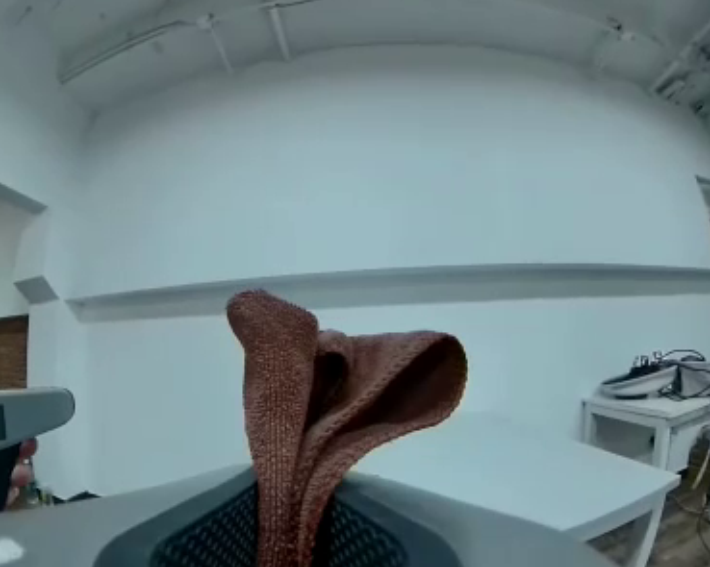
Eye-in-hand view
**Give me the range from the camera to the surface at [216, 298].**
1.418 metres or so.

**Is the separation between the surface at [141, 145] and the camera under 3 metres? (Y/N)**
Y

